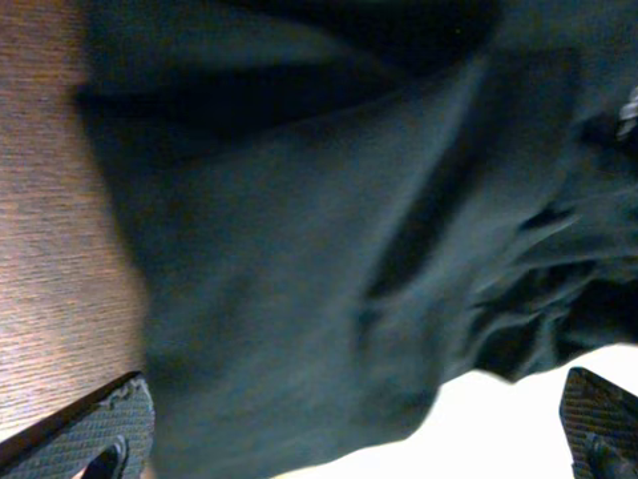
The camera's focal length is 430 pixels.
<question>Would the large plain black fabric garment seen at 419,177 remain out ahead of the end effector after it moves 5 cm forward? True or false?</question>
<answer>True.</answer>
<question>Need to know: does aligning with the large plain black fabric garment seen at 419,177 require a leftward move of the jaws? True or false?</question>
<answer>False.</answer>
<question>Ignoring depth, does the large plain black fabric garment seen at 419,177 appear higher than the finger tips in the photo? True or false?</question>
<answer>True.</answer>
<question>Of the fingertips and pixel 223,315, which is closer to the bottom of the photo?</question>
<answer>The fingertips.</answer>
